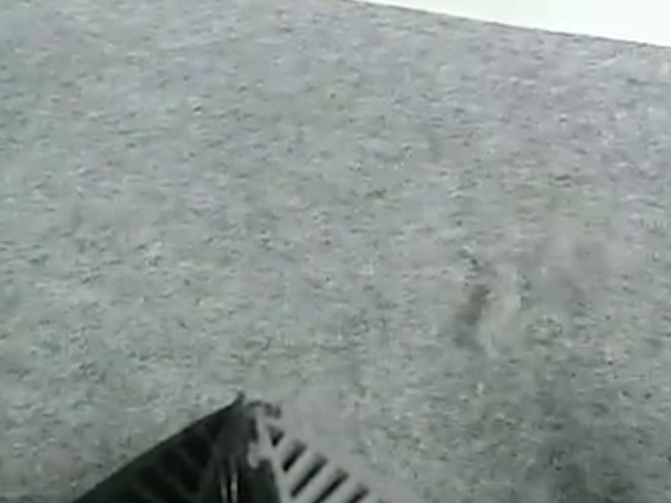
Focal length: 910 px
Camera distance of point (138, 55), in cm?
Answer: around 42.6 cm
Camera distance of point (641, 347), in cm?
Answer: around 27.8 cm
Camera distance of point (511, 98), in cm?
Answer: around 39.6 cm
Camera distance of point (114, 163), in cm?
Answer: around 35.6 cm
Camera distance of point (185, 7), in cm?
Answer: around 46.7 cm
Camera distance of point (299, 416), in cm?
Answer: around 25.4 cm
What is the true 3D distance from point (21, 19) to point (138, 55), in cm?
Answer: around 7.6 cm
